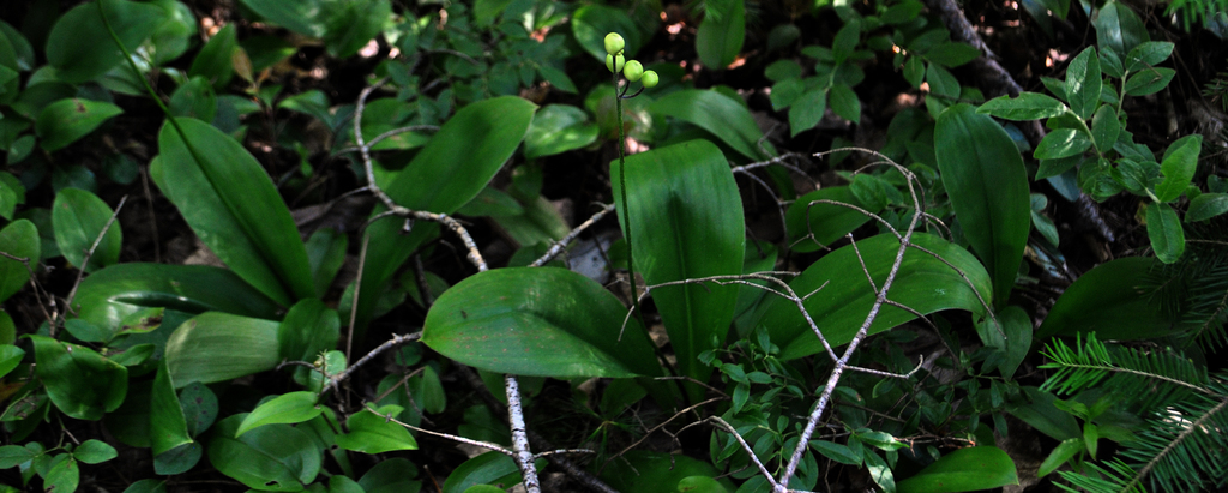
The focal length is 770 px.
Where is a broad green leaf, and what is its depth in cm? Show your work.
Location: (684, 241)
Endpoints: (672, 145), (704, 379)
Apparent size = sqrt((704 - 672)^2 + (379 - 145)^2) = 236 px
Physical size ≈ 16.8 cm
Distance = focal length * physical size / apparent size = 770 * 16.8 / 236 = 54.8 cm
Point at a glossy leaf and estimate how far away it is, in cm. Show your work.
Location: (539, 328)
Endpoints: (427, 312), (651, 344)
Apparent size = sqrt((651 - 427)^2 + (344 - 312)^2) = 226 px
Physical size ≈ 15.1 cm
Distance = focal length * physical size / apparent size = 770 * 15.1 / 226 = 51.4 cm
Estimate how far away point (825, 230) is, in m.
0.62
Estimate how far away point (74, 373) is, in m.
0.57
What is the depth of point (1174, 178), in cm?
45.2
